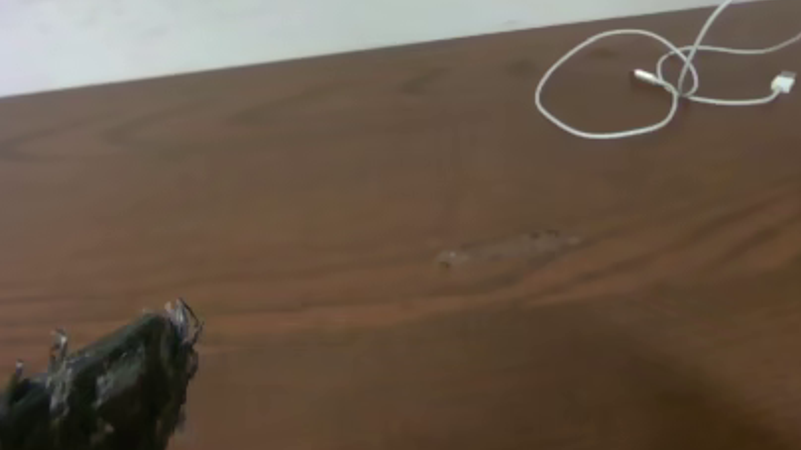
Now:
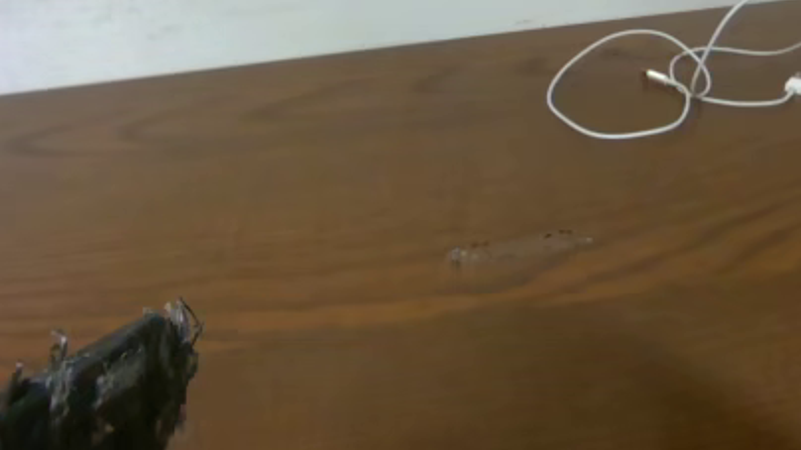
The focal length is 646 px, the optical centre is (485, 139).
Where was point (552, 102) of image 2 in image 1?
[540, 102]
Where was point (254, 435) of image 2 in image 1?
[241, 439]
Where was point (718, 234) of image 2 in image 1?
[705, 233]
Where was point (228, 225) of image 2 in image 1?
[215, 228]
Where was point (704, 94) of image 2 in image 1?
[691, 93]
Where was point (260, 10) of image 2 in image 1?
[247, 13]
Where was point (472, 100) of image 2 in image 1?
[461, 100]
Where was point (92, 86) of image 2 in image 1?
[77, 89]
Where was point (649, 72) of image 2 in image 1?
[636, 71]
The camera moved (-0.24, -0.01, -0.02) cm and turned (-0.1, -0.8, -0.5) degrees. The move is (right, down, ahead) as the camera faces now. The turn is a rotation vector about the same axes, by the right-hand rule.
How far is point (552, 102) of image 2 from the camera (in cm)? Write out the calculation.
Match in image 1: (540, 102)
Lens distortion: small
Without the rotation = (540, 102) rotated by (0.1, 0.8, 0.5) degrees = (549, 101)
Disparity in x = 549 - 552 = -3 px, too small to triangulate
Estimated depth ≈ 50.2 cm
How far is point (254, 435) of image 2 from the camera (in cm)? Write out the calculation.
Match in image 1: (241, 439)
Lens distortion: small
Without the rotation = (241, 439) rotated by (0.1, 0.8, 0.5) degrees = (249, 434)
Disparity in x = 249 - 254 = -5 px, too small to triangulate
Estimated depth ≈ 27.6 cm
